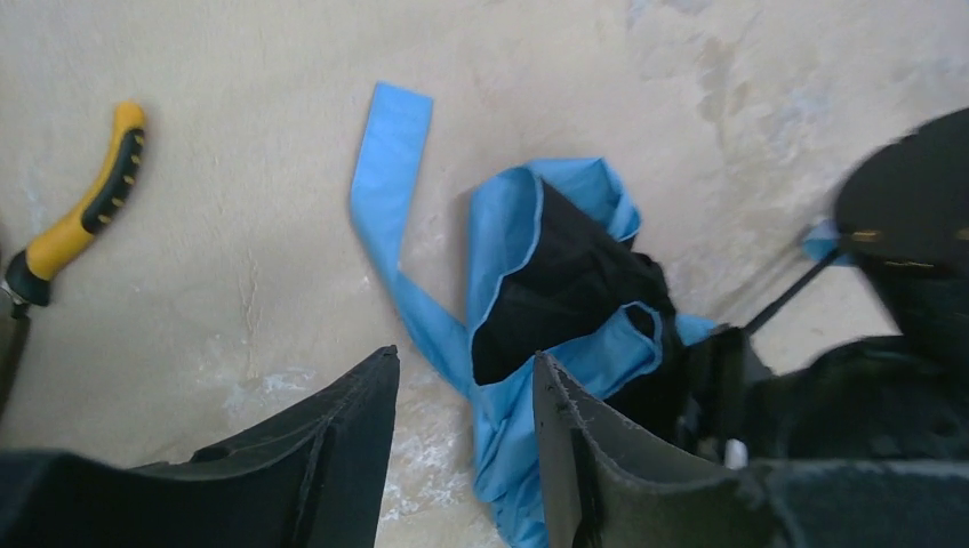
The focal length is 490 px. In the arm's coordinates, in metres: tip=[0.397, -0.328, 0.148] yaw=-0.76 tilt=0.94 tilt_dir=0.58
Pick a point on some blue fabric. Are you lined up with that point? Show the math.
Blue fabric: pixel (614, 354)
Spot straight below the gripper: (408, 337)
Offset right in the picture: about 0.088 m
Offset up in the picture: about -0.006 m
Picture right, in the arm's axes = (cos(yaw), sin(yaw)) = (cos(-0.76), sin(-0.76)) = (0.725, -0.689)
Picture up, in the arm's axes = (-sin(yaw), cos(yaw)) = (0.689, 0.725)
Move = offset right * picture right + offset up * picture up = 0.088 * (0.725, -0.689) + (-0.006) * (0.689, 0.725) = (0.060, -0.065) m
Target = tip + move = (0.397, -0.328) + (0.060, -0.065) = (0.457, -0.393) m
Distance to move = sqrt(0.060^2 + (-0.065)^2) = 0.088 m
Lined up (within 0.02 m)? 0.088 >= 0.02, so no
